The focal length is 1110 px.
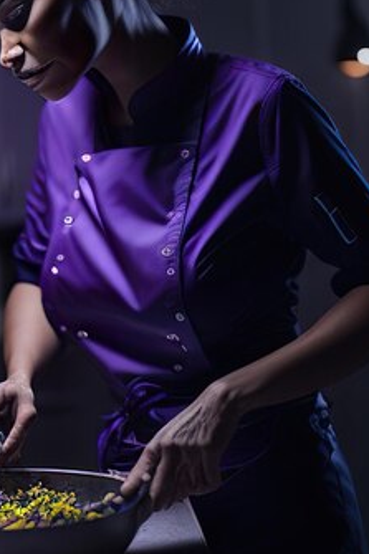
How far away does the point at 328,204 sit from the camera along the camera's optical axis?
1.22m

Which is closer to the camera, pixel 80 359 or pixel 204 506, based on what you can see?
pixel 204 506

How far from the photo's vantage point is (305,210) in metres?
1.24

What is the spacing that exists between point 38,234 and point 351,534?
577 millimetres

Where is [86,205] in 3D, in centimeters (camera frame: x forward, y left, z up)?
(139, 12, 9)

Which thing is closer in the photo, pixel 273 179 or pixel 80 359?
pixel 273 179

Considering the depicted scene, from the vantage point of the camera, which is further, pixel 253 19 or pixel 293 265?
pixel 253 19

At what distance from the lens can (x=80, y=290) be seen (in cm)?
136

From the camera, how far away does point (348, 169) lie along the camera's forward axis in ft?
4.04

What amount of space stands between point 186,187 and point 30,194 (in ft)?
1.07

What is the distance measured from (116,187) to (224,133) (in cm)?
15

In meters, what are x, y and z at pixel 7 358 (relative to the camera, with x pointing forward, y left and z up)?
(1.42, 0.23, -0.10)

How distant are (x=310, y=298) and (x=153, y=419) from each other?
1.58 m

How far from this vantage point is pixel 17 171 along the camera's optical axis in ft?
9.47

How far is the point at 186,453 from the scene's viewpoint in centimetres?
98

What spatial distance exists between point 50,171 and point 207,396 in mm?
562

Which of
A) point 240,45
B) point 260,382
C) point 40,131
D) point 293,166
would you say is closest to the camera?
point 260,382

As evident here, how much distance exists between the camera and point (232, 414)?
1023 millimetres

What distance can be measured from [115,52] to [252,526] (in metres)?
0.59

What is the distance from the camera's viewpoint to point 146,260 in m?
1.30

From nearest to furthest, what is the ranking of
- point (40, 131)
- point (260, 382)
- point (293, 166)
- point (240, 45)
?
point (260, 382)
point (293, 166)
point (40, 131)
point (240, 45)

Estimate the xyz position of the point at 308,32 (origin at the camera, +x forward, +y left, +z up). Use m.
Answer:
(2.91, -0.33, 0.64)

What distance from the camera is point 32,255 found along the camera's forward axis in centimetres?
154
